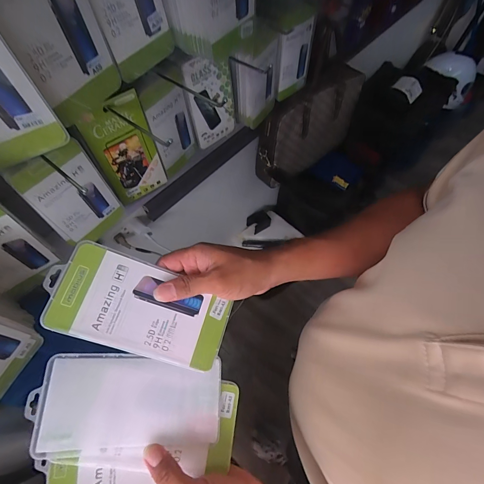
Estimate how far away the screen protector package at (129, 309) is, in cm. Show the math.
Endpoints: (46, 278), (225, 329)
Real size ≈ 19.5 cm
Apparent size = √((225 - 46)² + (329 - 278)²) = 186 px
Focal length ≈ 300 px
Depth = focal length · real size / apparent size = 300 · 19.5 / 186 = 31.5 cm
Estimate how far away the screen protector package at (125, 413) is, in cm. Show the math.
Endpoints: (36, 412), (219, 410)
Real size ≈ 19.1 cm
Apparent size = √((219 - 36)² + (412 - 410)²) = 183 px
Depth = focal length · real size / apparent size = 300 · 19.1 / 183 = 31.3 cm
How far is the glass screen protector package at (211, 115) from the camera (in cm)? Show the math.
Endpoints: (195, 57), (207, 147)
Real size ≈ 15.8 cm
Apparent size = √((207 - 195)² + (147 - 57)²) = 91 px
Depth = focal length · real size / apparent size = 300 · 15.8 / 91 = 52.1 cm
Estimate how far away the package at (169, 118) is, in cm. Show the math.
Endpoints: (150, 71), (183, 166)
Real size ≈ 16.2 cm
Apparent size = √((183 - 150)² + (166 - 71)²) = 101 px
Depth = focal length · real size / apparent size = 300 · 16.2 / 101 = 48.1 cm
